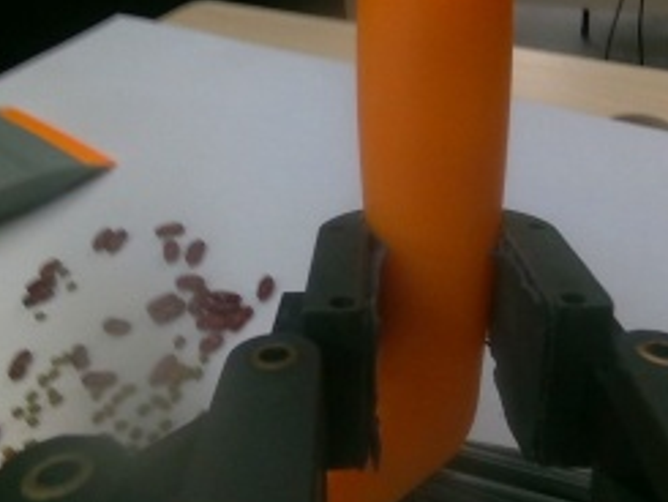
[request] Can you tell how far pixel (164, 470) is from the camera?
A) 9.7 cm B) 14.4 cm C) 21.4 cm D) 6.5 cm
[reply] D)
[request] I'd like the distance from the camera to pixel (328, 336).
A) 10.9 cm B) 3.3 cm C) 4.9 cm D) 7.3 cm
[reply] D)
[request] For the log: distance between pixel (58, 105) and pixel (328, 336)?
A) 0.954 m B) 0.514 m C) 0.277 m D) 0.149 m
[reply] B)
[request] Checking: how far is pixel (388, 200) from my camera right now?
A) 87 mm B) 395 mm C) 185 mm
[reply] A)
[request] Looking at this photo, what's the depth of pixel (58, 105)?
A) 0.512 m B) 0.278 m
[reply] A)
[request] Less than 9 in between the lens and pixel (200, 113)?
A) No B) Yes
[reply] A)
